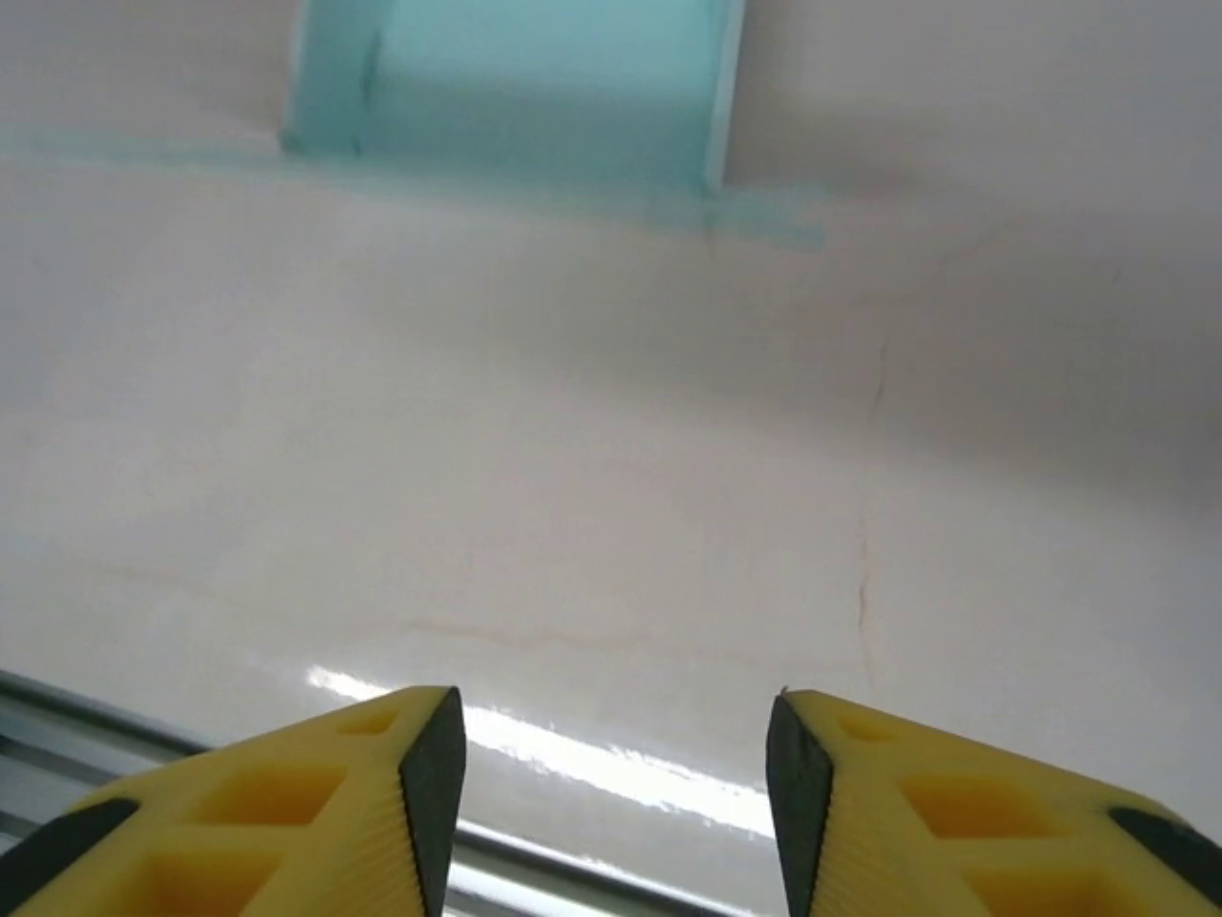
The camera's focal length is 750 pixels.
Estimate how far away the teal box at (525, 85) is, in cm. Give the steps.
Actual size ≈ 18.1 cm
Opposite edges: (294, 71), (733, 98)
Size in the image = √((733 - 294)² + (98 - 71)²) = 440 px
Depth = focal length × actual size / size in the image = 750 × 18.1 / 440 = 30.9 cm
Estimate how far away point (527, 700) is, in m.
0.282
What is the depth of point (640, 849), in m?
0.273
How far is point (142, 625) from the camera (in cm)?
30.4
